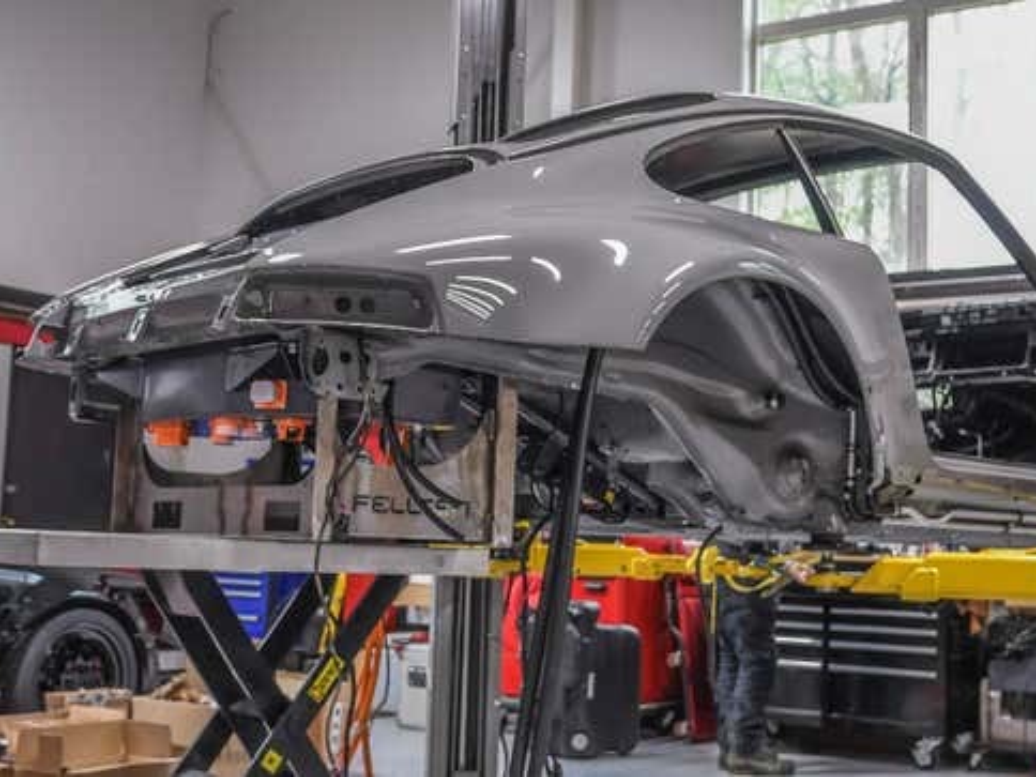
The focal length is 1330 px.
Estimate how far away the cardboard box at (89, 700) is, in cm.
519.1
